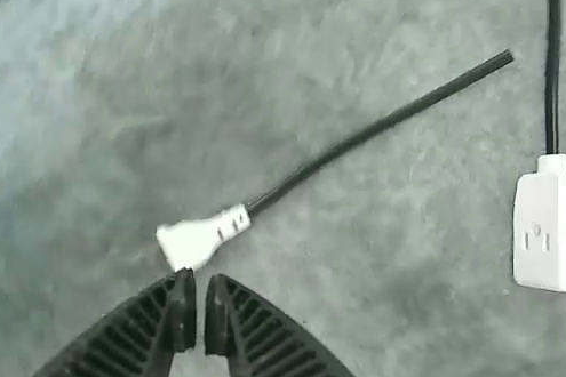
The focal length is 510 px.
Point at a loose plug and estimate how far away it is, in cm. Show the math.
Position in the image: (198, 240)
Endpoints: (162, 252), (246, 229)
Span in pixels = sqrt((246 - 162)^2 + (252 - 229)^2) = 87 px
True span ≈ 3.9 cm
Depth = focal length * true span / span in pixels = 510 * 3.9 / 87 = 22.9 cm
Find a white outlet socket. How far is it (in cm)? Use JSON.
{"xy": [552, 230], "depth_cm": 21.1}
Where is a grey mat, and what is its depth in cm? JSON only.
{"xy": [344, 320], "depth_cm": 23.0}
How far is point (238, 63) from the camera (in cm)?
22.7
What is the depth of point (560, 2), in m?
0.235
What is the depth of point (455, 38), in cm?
23.3
